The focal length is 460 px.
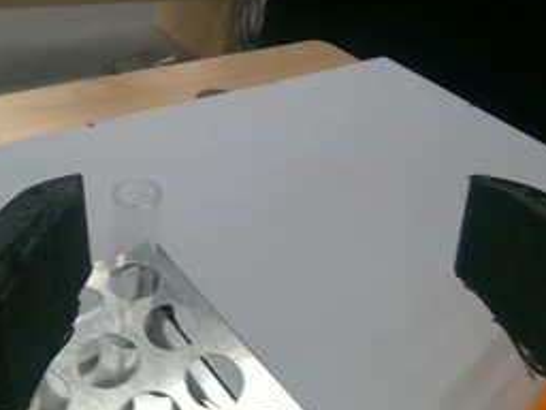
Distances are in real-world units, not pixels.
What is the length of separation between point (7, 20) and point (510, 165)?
2245mm

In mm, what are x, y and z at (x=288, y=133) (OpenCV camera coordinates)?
(13, -63, 412)

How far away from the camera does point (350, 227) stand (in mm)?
334

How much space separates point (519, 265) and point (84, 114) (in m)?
0.388

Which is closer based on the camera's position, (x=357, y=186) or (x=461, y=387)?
(x=461, y=387)

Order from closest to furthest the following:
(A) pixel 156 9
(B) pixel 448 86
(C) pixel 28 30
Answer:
(B) pixel 448 86 → (C) pixel 28 30 → (A) pixel 156 9

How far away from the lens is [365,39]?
138.8 cm

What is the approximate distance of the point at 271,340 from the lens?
248 mm

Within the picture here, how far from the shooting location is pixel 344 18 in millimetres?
1424

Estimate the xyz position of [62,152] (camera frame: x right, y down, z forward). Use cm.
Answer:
(-15.3, -3.8, 32.1)

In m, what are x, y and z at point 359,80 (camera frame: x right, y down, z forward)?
(0.096, -0.141, 0.532)

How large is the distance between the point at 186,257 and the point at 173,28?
2.083m

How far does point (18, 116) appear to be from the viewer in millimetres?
374

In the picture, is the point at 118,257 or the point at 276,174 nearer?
the point at 118,257

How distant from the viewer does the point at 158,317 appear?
15.6 cm

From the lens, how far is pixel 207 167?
0.349 m

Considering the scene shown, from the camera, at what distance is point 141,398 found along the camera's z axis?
0.134m

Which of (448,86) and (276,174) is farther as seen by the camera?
(448,86)

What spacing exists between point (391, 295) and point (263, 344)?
9.3 centimetres

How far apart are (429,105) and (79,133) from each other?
0.365 meters

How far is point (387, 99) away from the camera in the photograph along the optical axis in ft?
1.665

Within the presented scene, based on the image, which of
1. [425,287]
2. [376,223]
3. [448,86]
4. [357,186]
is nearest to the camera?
[425,287]

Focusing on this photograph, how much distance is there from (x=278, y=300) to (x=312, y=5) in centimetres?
131.1
